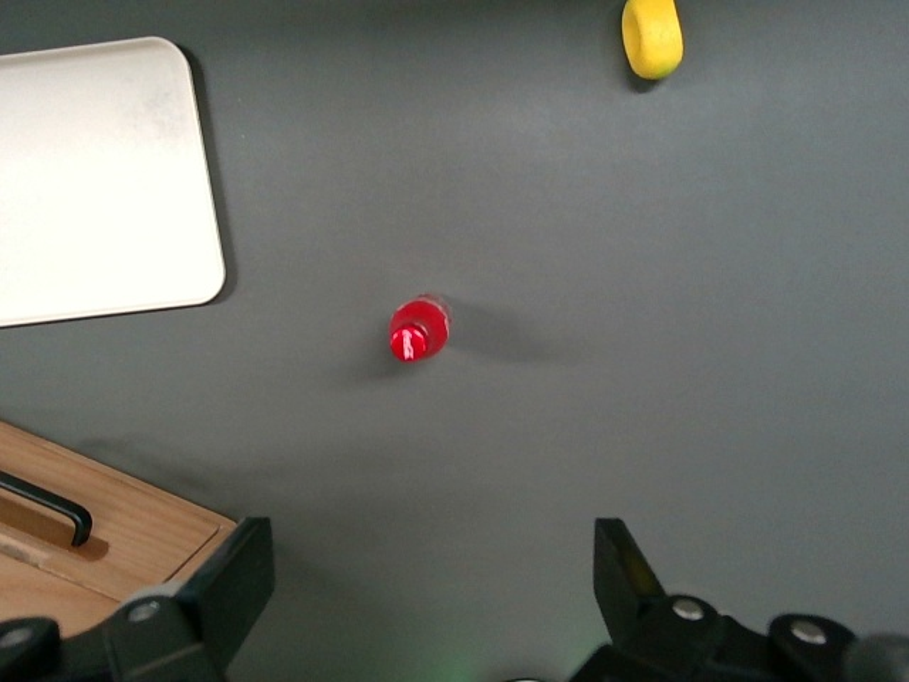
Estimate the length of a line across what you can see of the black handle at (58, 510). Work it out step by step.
Real size: about 9.3 cm
Edges: (13, 474), (89, 535)
Apparent size = sqrt((89 - 13)^2 + (535 - 474)^2) = 97 px
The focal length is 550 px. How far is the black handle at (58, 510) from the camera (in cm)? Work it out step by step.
Distance = focal length * real size / apparent size = 550 * 9.3 / 97 = 52.7 cm
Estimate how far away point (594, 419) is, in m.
0.61
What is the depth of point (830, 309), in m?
0.58
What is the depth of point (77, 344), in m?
0.61
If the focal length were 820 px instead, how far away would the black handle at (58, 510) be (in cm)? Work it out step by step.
Distance = focal length * real size / apparent size = 820 * 9.3 / 97 = 78.6 cm
